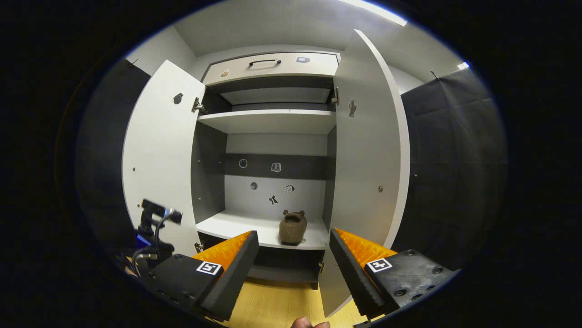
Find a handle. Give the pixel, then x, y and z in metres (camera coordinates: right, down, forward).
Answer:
(265, 61), at (-0.095, -0.429, 0.382)

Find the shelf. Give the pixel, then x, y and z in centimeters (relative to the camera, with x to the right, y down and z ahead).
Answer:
(267, 234), at (-8.8, 26.9, 46.3)

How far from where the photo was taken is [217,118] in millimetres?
422

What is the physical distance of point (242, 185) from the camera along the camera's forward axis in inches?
27.73

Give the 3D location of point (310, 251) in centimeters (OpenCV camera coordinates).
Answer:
(9.3, 48.0, 61.7)

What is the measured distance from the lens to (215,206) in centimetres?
60.5

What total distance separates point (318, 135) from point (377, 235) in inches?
23.91

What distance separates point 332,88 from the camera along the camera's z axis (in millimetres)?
456

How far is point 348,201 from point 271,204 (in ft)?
1.627

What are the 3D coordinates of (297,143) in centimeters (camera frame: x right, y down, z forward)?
(2.6, -12.9, 68.9)

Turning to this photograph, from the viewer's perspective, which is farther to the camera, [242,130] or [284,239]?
[242,130]

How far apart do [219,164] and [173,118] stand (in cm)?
37.8

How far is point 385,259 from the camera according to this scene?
61 millimetres

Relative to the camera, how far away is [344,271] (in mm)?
79

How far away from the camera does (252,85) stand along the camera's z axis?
0.453 m

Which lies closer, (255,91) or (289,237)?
(289,237)

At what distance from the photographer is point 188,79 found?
294mm

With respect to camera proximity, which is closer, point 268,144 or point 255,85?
point 255,85

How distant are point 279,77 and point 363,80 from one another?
12.63 inches
